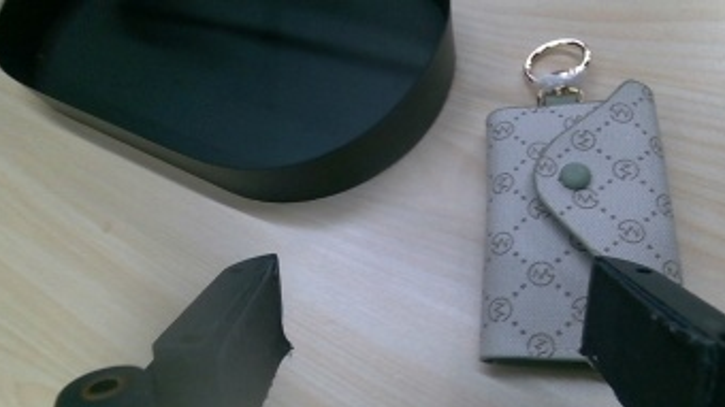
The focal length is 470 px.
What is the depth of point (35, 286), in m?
0.231
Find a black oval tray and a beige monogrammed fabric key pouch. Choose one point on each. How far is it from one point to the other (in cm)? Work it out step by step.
Black oval tray: pixel (389, 139), depth ≈ 19.6 cm
Beige monogrammed fabric key pouch: pixel (578, 220), depth ≈ 15.3 cm
Gap in the image plane ≈ 7.3 cm
Depth gap = 19.6 - 15.3 = 4.3 cm
Distance = sqrt(gap in the image plane^2 + depth gap^2) = sqrt(7.3^2 + 4.3^2) = 8.5 cm
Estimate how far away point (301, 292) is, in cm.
19.7
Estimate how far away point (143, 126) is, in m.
0.257
